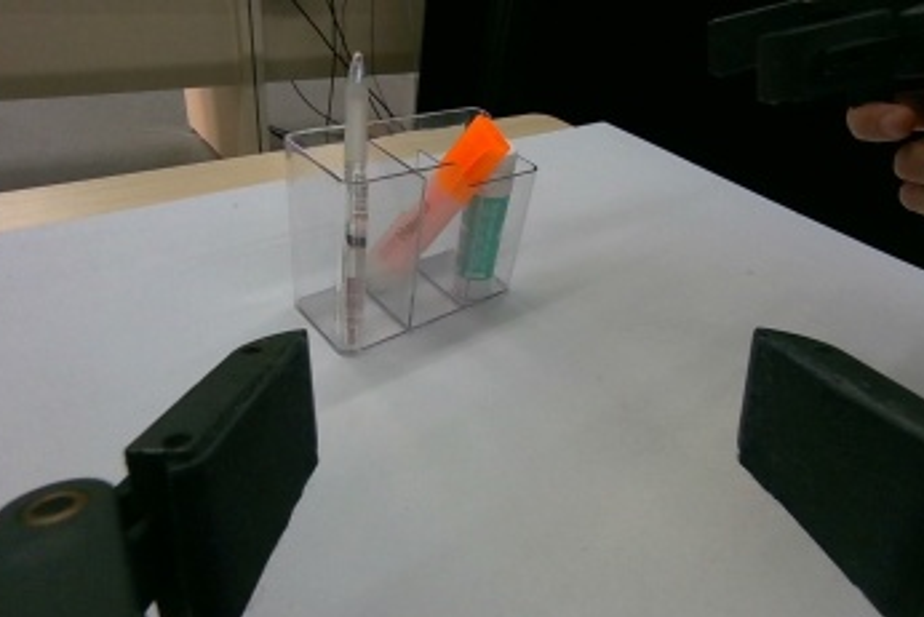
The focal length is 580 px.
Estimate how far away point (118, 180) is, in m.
0.46
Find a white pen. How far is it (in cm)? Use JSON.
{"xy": [351, 297], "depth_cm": 29.1}
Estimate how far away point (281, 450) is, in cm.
8.0
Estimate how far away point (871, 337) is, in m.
0.41
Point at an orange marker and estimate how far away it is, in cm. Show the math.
Pixel: (482, 148)
Edges: (380, 273), (495, 129)
Size in the image = sqrt((495 - 380)^2 + (273 - 129)^2) = 184 px
Physical size: about 9.3 cm
Depth = focal length * physical size / size in the image = 580 * 9.3 / 184 = 29.3 cm
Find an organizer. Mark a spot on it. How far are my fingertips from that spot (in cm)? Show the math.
Where the fingertips would meet: at (532, 359), depth: about 11.4 cm
Organizer: at (431, 279), depth: about 32.0 cm
Forward = object depth - fingertip depth = 32.0 - 11.4 = 20.6 cm
Right of the fingertips: about -3.8 cm
Down from the fingertips: about -3.0 cm
Distance = sqrt(forward^2 + right^2 + down^2) = sqrt(20.6^2 + (-3.8)^2 + (-3.0)^2) = 21.2 cm
